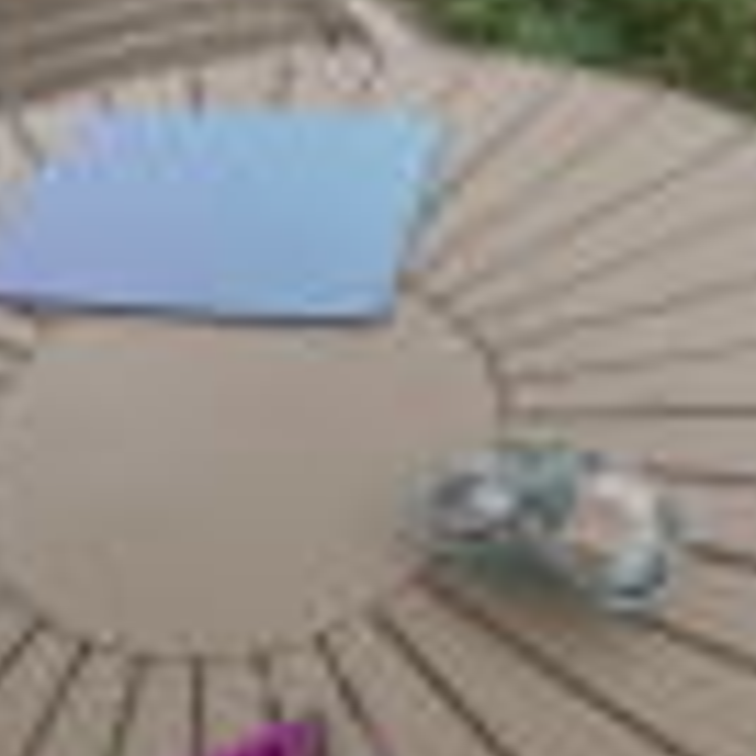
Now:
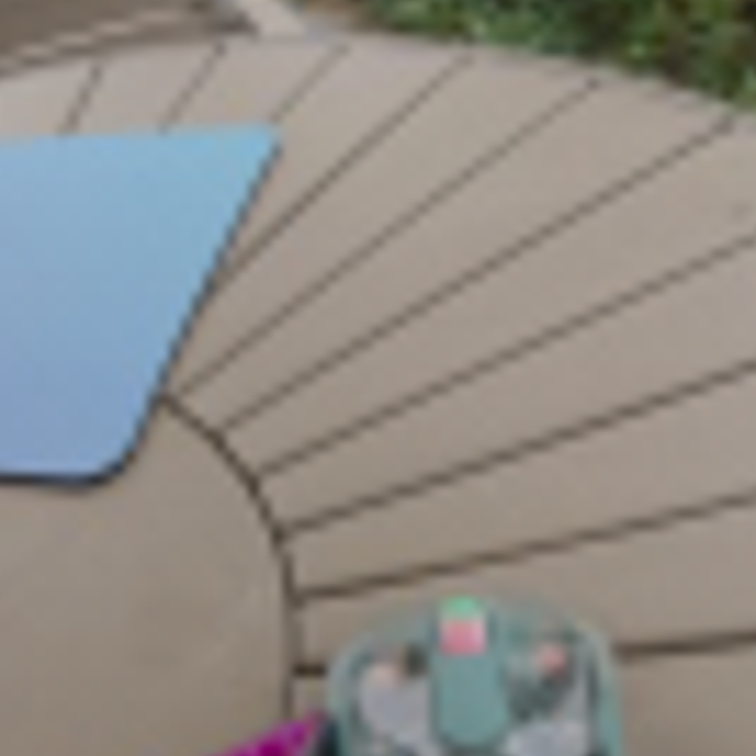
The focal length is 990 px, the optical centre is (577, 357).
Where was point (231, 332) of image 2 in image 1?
[436, 246]
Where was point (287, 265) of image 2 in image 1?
[466, 208]
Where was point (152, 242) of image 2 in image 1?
[371, 189]
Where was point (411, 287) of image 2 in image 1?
[549, 226]
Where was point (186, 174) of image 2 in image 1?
[384, 146]
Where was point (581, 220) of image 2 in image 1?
[654, 191]
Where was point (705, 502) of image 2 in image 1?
[729, 349]
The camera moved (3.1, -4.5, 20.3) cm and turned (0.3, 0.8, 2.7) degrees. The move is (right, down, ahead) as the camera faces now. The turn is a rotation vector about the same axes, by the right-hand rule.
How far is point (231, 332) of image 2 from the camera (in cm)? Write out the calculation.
In image 1: (436, 246)
Lens distortion: too large to triangulate
Depth ≈ 31.7 cm
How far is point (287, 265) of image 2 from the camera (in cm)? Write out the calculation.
In image 1: (466, 208)
Lens distortion: too large to triangulate
Depth ≈ 34.6 cm
